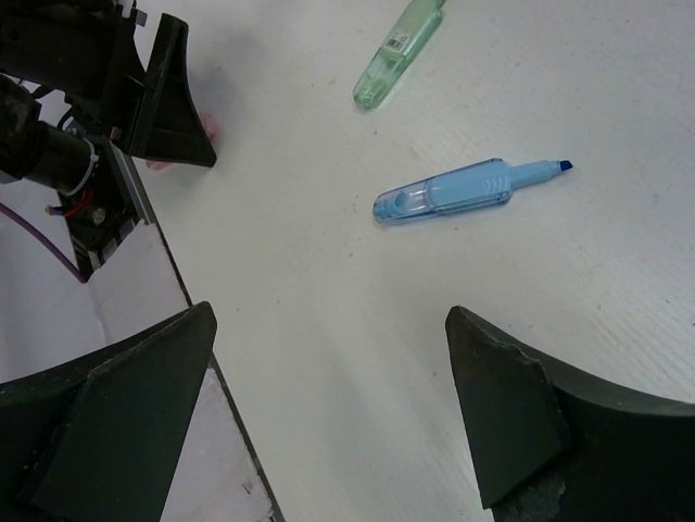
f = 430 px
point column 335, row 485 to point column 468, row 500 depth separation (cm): 3.7
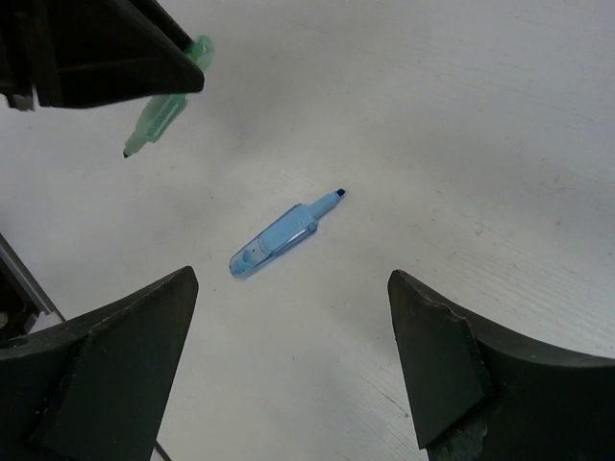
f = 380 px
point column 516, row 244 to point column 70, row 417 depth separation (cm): 17.3
